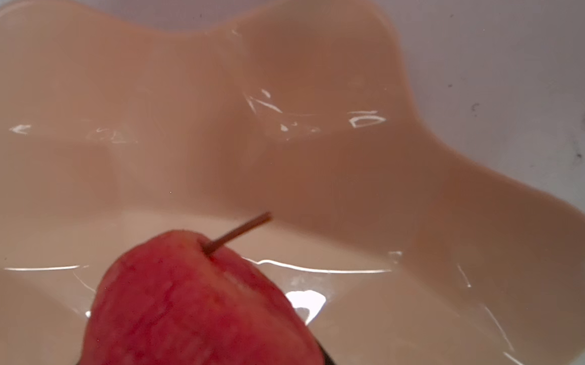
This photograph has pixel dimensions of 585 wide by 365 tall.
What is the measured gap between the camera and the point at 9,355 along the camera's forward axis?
0.404 feet

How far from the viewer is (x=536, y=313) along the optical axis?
0.126 meters

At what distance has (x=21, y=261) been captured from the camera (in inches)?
4.82

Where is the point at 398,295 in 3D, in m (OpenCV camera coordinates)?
(0.037, 0.039, 0.145)

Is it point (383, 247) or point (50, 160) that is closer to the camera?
point (50, 160)

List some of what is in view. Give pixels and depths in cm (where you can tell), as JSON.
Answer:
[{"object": "red apple", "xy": [200, 346]}, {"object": "bowl", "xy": [58, 184], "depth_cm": 11.5}]

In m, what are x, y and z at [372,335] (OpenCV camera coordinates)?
(0.029, 0.056, 0.150)

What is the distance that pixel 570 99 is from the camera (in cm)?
19.1

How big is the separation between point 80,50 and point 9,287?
0.335 feet

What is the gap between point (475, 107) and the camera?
18.2 centimetres

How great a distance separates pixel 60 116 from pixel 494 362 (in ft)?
0.541

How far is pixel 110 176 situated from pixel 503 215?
5.22 inches

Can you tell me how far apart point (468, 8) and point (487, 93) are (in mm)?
38

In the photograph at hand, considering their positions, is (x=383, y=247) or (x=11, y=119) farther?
(x=383, y=247)

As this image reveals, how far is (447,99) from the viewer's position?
0.587 ft

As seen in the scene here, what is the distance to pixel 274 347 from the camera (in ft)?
0.226

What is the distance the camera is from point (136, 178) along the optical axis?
5.15 inches

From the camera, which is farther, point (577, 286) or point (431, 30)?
point (431, 30)
